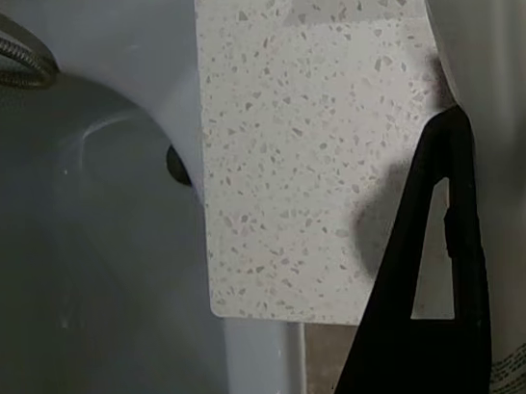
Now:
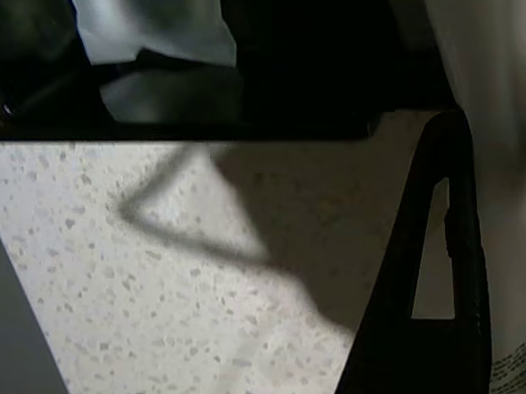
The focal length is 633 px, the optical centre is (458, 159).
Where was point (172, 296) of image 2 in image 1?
[303, 168]
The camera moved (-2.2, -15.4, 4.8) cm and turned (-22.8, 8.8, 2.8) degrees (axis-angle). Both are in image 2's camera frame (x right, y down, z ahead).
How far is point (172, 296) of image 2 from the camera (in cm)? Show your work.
Match in image 1: (303, 168)
Lens distortion: small
Without the rotation = (303, 168) rotated by (22.8, -8.8, -2.8) degrees = (171, -92)
Shift in y = -92 - 296 = -388 px
Pixels from centre = -92 - 159 = -251 px
Depth = (focal length × move down - pixels from centre × move ahead) / shift = (633 × (-15.4) - (-251) × 4.8) / (-388) = (-9748.2 - (-1204.8)) / (-388) = -8543.4 / (-388) = 22.0 cm
